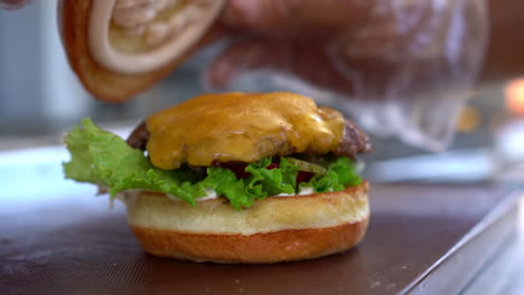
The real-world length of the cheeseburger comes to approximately 0.133 m.
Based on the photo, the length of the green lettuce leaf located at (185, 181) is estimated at 0.129 m.
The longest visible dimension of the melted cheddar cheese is 0.084 m.
